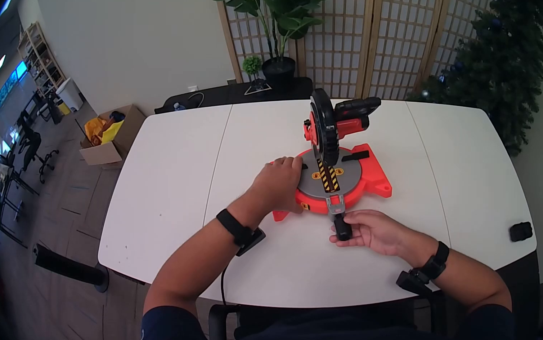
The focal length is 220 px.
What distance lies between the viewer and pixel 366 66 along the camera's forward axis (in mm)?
1115

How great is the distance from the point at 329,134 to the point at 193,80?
4.567ft

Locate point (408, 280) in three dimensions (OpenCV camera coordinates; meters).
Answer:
(0.227, 0.194, 0.289)

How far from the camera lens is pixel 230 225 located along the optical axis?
0.349 m

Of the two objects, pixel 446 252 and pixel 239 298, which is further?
pixel 239 298

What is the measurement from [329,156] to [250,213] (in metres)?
0.159

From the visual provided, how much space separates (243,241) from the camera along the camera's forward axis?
0.361 metres

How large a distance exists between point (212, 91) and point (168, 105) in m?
0.338

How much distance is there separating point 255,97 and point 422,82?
41.44 inches

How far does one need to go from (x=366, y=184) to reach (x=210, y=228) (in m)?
0.318

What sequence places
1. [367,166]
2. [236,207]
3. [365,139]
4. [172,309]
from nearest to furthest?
[172,309]
[236,207]
[367,166]
[365,139]

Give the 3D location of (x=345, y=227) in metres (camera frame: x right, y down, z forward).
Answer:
(0.130, 0.104, 0.371)

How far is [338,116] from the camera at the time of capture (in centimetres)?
32.7

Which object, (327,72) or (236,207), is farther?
(327,72)

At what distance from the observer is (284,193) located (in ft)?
1.315

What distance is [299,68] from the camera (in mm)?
1227

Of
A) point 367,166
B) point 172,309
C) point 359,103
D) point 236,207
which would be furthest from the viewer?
point 367,166

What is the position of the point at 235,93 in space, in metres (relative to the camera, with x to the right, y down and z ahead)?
(-0.223, -0.449, 1.257)

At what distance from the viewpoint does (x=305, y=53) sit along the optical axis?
1.130 meters

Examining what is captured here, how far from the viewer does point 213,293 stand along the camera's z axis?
396 millimetres

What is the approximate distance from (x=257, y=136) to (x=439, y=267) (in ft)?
2.006

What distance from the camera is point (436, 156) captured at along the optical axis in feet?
1.648

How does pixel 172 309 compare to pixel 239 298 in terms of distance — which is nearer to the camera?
pixel 172 309
